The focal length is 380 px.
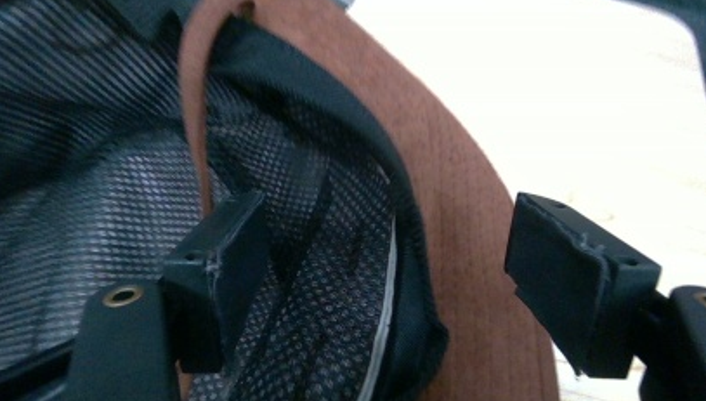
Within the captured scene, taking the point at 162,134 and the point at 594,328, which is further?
the point at 162,134

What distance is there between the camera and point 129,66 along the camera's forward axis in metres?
0.145

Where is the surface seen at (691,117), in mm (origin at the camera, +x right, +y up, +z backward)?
(201, 50, -224)

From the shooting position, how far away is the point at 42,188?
0.523ft

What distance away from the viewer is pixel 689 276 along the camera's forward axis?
0.174 metres

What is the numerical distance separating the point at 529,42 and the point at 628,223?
0.130m

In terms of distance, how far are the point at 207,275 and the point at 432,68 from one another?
7.73 inches

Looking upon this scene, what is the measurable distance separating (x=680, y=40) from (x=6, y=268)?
0.396m

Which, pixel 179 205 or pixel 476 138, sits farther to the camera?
pixel 476 138

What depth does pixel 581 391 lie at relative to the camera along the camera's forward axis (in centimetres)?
13.5

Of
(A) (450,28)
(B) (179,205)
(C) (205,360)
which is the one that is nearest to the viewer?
(C) (205,360)

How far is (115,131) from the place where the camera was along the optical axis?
0.164 metres

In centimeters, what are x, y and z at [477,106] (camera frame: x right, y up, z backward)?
(7.0, 5.3, -21.2)

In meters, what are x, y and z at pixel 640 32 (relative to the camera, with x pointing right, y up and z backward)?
(0.199, 0.116, -0.260)

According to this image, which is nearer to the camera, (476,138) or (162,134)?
(162,134)

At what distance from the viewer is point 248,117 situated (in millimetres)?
159

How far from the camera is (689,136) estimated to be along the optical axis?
0.217 meters

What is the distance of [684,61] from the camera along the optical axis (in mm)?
248

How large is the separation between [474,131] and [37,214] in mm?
205

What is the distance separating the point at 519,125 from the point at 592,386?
13.0 cm

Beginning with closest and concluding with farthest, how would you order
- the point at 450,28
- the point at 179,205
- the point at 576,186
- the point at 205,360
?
the point at 205,360 < the point at 179,205 < the point at 576,186 < the point at 450,28

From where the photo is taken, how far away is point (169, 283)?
0.219 ft

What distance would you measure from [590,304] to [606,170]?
6.32 inches
